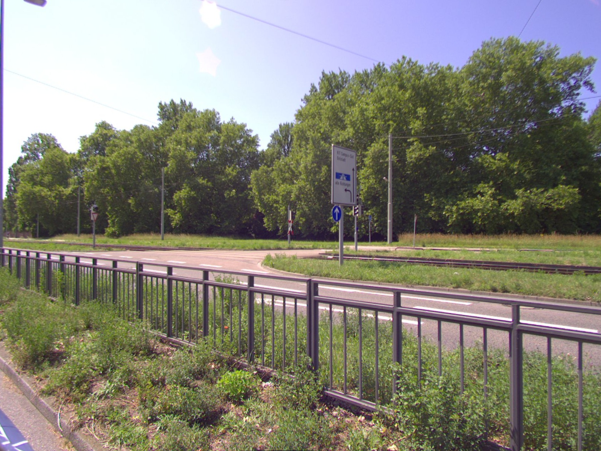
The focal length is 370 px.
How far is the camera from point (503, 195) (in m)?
39.8

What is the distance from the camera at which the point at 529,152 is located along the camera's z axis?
137ft

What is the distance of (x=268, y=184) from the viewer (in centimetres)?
5570

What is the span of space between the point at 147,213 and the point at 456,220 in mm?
50109

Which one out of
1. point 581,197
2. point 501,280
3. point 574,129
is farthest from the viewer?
point 574,129

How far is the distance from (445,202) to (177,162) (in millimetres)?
44429

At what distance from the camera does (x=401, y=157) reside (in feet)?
143

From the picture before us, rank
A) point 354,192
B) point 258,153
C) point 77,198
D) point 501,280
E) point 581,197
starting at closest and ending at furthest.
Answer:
point 501,280 → point 354,192 → point 581,197 → point 258,153 → point 77,198

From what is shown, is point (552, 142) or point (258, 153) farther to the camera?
point (258, 153)

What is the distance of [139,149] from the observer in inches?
2688

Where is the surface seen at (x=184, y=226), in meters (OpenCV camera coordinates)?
(-19.62, 0.09, 62.78)

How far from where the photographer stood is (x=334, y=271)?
13.2 m

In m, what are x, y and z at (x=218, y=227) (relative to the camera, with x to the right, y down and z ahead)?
(-14.12, 0.27, 63.97)

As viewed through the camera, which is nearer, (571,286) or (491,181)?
(571,286)

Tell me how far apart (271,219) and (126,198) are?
2915 cm

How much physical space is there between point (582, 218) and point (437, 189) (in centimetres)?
1449

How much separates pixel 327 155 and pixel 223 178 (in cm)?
2370

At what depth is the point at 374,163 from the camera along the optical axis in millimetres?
42542

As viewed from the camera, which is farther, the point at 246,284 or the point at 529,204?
the point at 529,204

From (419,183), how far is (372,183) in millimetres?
6015

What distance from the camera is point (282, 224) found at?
190ft

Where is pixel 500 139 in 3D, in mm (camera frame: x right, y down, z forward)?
(21837, -9163, 41855)

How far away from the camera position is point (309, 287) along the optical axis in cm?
1096
